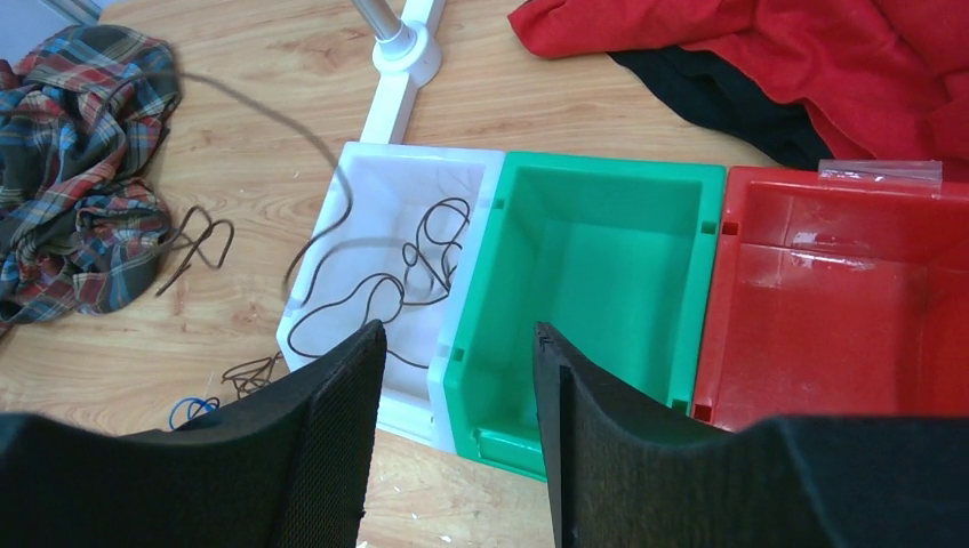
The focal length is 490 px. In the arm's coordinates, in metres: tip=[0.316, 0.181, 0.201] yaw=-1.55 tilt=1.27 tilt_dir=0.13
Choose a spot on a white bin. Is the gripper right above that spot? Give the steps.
White bin: pixel (416, 152)
Where the gripper would land: (567, 404)
Gap right in the image ≈ -0.073 m
Gap up in the image ≈ 0.152 m
Image right, in the arm's axes = (cos(yaw), sin(yaw)) = (cos(-1.55), sin(-1.55)) = (0.021, -1.000)
Image up, in the arm's axes = (-sin(yaw), cos(yaw)) = (1.000, 0.021)
Move = gap right × image right + gap up × image up = -0.073 × (0.021, -1.000) + 0.152 × (1.000, 0.021) = (0.150, 0.076) m
Target = tip + move = (0.316, 0.181) + (0.150, 0.076) = (0.466, 0.257) m
Length of the move = √(0.150² + 0.076²) = 0.168 m
Lined up (within 0.02 m)? 0.168 ≥ 0.02, so no
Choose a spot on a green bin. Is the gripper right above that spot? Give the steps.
Green bin: pixel (594, 171)
Where the gripper would land: (567, 404)
Gap right in the image ≈ 0.037 m
Gap up in the image ≈ 0.114 m
Image right, in the arm's axes = (cos(yaw), sin(yaw)) = (cos(-1.55), sin(-1.55)) = (0.021, -1.000)
Image up, in the arm's axes = (-sin(yaw), cos(yaw)) = (1.000, 0.021)
Move = gap right × image right + gap up × image up = 0.037 × (0.021, -1.000) + 0.114 × (1.000, 0.021) = (0.115, -0.035) m
Target = tip + move = (0.316, 0.181) + (0.115, -0.035) = (0.431, 0.146) m
Length of the move = √(0.115² + (-0.035)²) = 0.120 m
Lined up (within 0.02 m)? 0.120 ≥ 0.02, so no
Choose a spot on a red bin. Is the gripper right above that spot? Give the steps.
Red bin: pixel (822, 188)
Where the gripper would land: (567, 404)
Gap right in the image ≈ 0.140 m
Gap up in the image ≈ 0.083 m
Image right, in the arm's axes = (cos(yaw), sin(yaw)) = (cos(-1.55), sin(-1.55)) = (0.021, -1.000)
Image up, in the arm's axes = (-sin(yaw), cos(yaw)) = (1.000, 0.021)
Move = gap right × image right + gap up × image up = 0.140 × (0.021, -1.000) + 0.083 × (1.000, 0.021) = (0.086, -0.138) m
Target = tip + move = (0.316, 0.181) + (0.086, -0.138) = (0.402, 0.043) m
Length of the move = √(0.086² + (-0.138)²) = 0.163 m
Lined up (within 0.02 m)? 0.163 ≥ 0.02, so no
